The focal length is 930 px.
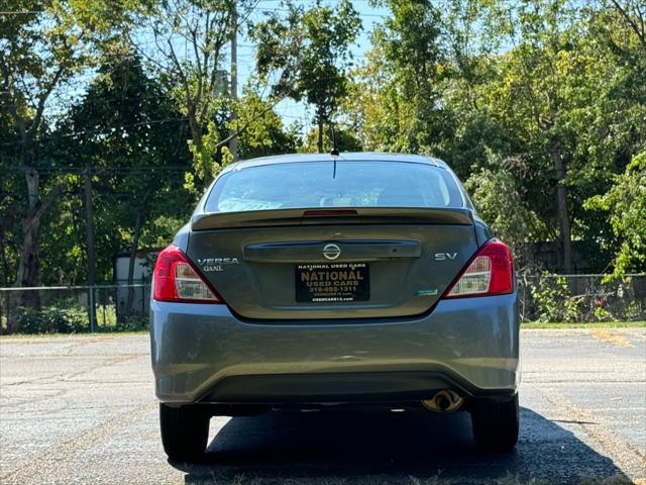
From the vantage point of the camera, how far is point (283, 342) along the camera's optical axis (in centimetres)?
442

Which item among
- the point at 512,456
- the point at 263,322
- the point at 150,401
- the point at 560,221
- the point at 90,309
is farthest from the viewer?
the point at 560,221

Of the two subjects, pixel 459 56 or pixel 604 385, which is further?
pixel 459 56

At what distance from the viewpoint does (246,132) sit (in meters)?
35.0

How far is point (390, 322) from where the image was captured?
443cm

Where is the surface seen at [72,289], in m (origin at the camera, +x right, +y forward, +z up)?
(-6.71, 24.78, -1.26)

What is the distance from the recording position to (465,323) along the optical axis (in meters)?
4.46

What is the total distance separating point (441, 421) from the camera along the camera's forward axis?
6574 mm

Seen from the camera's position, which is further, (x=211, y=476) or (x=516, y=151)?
(x=516, y=151)

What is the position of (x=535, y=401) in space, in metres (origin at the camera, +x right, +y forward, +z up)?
(1.72, 7.48, -1.28)

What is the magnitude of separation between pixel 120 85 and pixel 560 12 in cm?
1785

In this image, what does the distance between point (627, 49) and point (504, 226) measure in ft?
23.5

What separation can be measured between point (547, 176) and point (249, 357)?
32.5 meters

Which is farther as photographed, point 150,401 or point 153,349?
point 150,401

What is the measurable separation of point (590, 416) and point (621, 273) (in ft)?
60.0

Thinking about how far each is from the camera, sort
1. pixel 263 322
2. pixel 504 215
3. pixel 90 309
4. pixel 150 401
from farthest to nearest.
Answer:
1. pixel 504 215
2. pixel 90 309
3. pixel 150 401
4. pixel 263 322

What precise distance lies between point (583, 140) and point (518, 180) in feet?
10.7

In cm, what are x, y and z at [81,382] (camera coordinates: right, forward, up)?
(-257, 984, -149)

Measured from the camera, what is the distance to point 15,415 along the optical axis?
748 centimetres

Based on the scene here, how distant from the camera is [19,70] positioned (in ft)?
121

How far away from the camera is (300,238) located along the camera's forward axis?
4527mm

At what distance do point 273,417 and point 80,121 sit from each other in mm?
34313

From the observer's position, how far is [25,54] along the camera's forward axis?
36.7m
